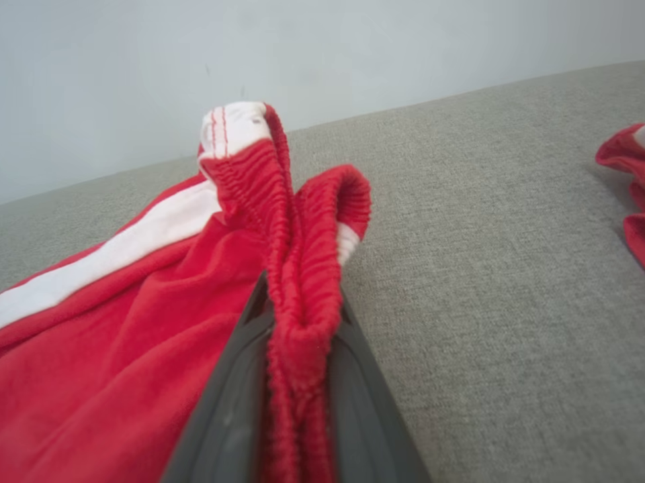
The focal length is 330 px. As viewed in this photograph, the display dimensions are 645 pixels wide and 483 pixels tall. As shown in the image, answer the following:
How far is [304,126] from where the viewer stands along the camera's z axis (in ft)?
1.472

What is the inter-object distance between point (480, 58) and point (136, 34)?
407 millimetres

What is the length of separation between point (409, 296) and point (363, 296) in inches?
0.73

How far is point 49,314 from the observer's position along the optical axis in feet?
0.453

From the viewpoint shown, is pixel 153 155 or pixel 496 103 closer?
pixel 496 103

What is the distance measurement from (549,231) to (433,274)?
0.056 m

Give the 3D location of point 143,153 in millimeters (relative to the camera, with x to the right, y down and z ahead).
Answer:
(-259, -127, 462)

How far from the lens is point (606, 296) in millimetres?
122

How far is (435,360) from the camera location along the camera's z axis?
116 millimetres

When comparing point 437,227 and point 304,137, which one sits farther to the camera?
point 304,137

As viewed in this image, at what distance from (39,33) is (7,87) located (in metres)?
0.094

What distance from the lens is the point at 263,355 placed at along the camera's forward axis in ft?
0.228

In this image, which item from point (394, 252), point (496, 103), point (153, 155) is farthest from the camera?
point (153, 155)

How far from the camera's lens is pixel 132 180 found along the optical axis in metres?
0.269

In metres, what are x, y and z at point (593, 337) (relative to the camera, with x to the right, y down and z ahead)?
(0.091, 0.033, 0.112)

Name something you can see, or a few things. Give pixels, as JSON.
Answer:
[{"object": "red waistband", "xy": [299, 268]}]

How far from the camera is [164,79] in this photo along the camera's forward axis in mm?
398

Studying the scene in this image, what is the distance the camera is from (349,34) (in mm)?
377
